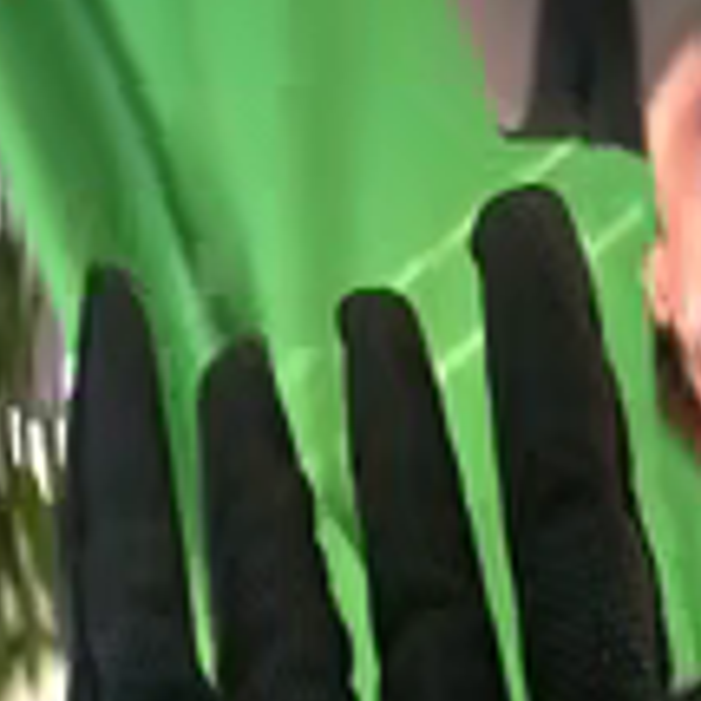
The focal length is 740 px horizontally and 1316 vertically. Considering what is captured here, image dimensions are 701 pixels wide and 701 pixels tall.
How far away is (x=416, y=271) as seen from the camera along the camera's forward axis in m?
1.359

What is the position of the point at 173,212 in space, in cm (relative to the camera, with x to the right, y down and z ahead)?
(-31.9, -13.9, 136.5)

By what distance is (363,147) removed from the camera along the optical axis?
1337 millimetres

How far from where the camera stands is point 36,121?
4.508ft

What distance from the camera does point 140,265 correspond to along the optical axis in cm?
138.2

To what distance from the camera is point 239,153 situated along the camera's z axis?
4.412 feet

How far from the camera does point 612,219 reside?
129.8cm

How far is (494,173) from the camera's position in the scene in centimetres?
133.4

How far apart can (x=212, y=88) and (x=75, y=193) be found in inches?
11.18

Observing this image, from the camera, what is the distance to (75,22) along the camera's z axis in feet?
4.419

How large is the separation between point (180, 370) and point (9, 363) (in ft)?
6.427

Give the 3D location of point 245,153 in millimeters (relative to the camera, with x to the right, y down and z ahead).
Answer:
(-186, -197, 1344)

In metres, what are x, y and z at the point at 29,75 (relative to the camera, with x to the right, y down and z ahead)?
(-0.575, -0.277, 1.366)

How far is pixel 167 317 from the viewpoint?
4.559 feet
